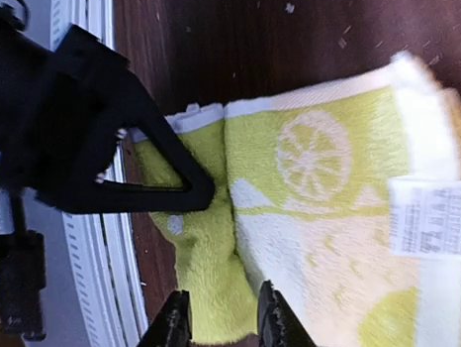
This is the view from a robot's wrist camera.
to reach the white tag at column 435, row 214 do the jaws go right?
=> Yes.
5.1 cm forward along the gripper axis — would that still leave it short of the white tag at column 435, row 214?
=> No.
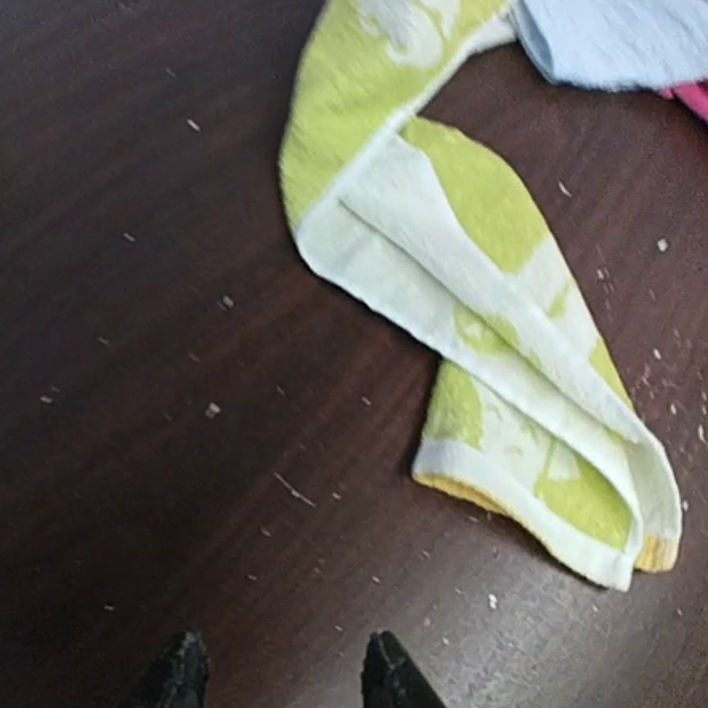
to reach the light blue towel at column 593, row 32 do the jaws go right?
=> Yes.
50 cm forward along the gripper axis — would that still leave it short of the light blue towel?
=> No.
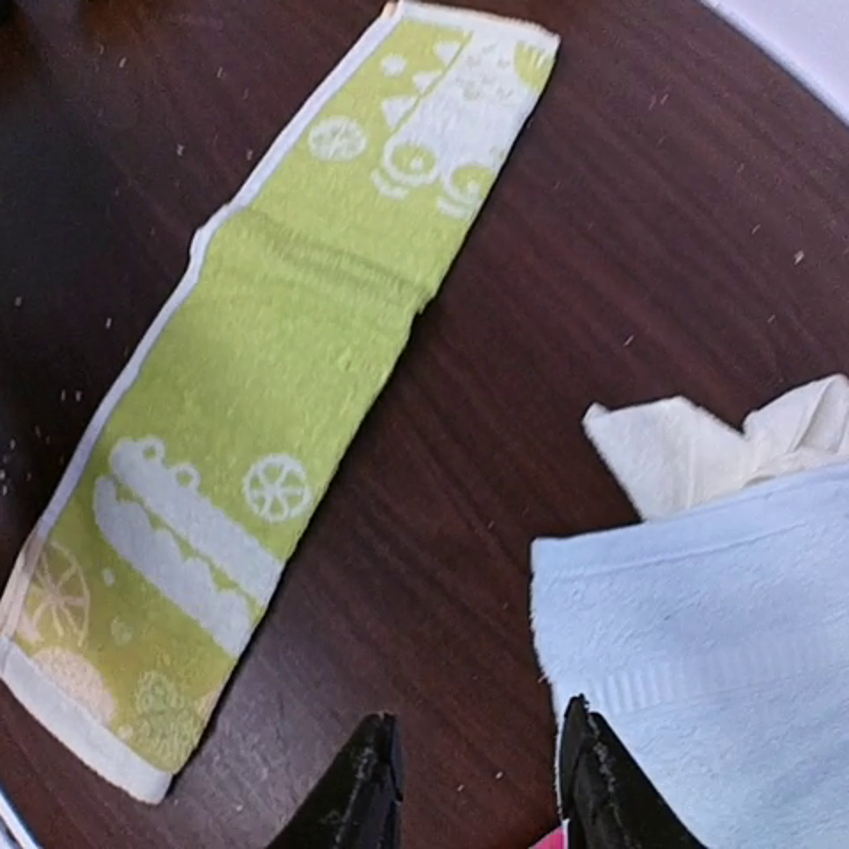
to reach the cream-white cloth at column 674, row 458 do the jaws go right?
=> Yes.
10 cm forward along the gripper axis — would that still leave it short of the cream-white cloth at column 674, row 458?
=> Yes.
